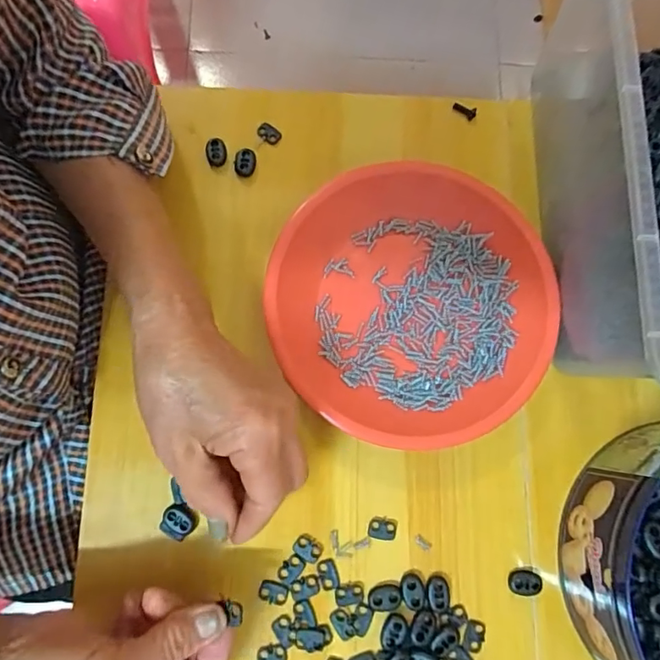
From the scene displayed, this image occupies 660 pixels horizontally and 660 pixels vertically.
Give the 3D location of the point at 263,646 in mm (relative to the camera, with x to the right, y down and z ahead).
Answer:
(-42, 199, 319)

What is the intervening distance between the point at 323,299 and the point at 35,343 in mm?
182

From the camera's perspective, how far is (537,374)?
340 mm

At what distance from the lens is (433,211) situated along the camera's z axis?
36.8 cm

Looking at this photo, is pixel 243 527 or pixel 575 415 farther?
pixel 575 415

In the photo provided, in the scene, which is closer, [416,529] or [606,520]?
[606,520]

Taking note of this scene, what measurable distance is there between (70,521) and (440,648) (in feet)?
0.874

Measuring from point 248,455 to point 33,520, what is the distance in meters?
0.209

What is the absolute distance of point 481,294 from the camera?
14.35 inches

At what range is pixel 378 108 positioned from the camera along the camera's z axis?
392mm

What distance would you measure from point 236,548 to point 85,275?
0.218 meters

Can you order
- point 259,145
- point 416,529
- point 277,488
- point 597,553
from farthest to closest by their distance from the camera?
point 259,145, point 416,529, point 597,553, point 277,488

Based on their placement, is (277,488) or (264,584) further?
(264,584)

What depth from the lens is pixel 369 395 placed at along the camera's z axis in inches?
13.66

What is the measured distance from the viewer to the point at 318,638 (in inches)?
12.60

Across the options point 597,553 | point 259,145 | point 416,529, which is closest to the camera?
point 597,553

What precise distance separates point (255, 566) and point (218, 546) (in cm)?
2.8

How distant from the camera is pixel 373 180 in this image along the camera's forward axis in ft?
1.185

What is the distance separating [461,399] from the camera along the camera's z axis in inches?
13.65

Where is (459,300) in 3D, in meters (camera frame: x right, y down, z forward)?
(0.092, -0.021, 0.363)

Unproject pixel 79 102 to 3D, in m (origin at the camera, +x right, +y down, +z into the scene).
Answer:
(-0.148, -0.134, 0.299)

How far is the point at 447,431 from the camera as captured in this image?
0.327m

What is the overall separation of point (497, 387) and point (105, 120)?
29.9 centimetres
